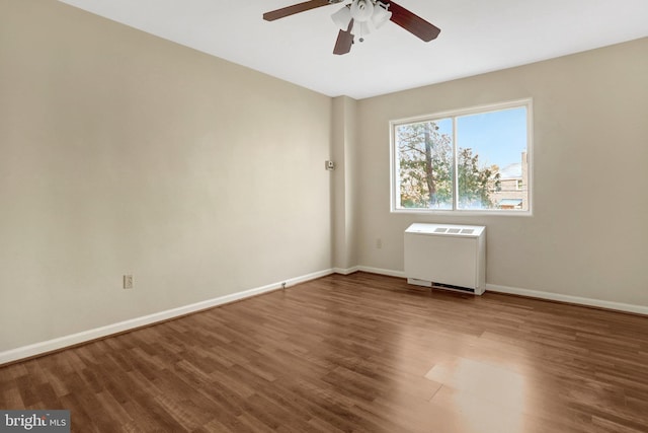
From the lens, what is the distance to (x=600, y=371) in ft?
7.25

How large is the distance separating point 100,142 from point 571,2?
3896 mm

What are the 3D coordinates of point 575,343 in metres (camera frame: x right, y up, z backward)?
(1.96, -0.99, -2.65)

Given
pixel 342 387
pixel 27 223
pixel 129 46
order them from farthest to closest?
pixel 129 46
pixel 27 223
pixel 342 387

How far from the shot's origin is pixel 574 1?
2.59 metres

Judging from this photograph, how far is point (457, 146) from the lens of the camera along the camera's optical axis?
4.51 meters

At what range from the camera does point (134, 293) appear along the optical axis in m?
3.05

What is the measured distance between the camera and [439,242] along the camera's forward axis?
4219 mm

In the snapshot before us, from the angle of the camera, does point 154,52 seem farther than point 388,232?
No

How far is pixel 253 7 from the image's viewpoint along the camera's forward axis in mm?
2680

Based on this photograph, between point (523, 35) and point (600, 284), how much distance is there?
260 centimetres

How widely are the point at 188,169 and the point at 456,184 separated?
3.32 metres

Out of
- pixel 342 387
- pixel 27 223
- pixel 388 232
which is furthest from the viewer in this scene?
pixel 388 232

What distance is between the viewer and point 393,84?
4.56 metres

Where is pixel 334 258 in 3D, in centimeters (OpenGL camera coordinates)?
(17, -65, -528)

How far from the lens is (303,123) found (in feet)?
15.4

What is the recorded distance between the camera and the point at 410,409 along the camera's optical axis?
184 cm

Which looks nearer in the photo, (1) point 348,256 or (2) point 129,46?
(2) point 129,46

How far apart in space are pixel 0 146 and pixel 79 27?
1.12 meters

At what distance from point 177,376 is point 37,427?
0.70 m

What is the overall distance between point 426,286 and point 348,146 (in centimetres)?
233

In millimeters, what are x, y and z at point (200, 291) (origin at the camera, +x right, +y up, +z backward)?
(-1290, -785, -3559)

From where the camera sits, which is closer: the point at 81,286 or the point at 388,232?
the point at 81,286
